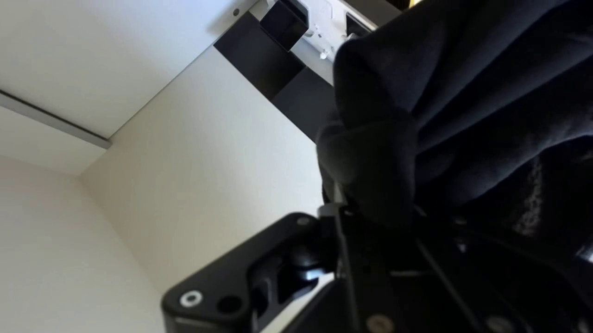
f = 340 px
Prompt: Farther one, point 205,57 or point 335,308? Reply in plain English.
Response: Point 205,57, it's more distant.

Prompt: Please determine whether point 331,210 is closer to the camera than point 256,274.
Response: no

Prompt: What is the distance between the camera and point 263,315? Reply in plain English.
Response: About 10.6 centimeters from the camera.

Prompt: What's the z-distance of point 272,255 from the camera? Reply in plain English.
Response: I'd say 10.4 centimeters.

